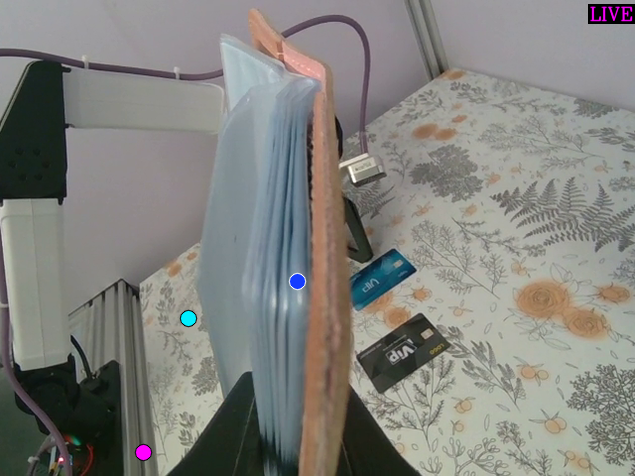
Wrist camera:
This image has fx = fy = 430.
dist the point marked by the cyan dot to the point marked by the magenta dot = 19 cm
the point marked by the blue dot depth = 6 cm
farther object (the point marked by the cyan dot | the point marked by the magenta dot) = the point marked by the cyan dot
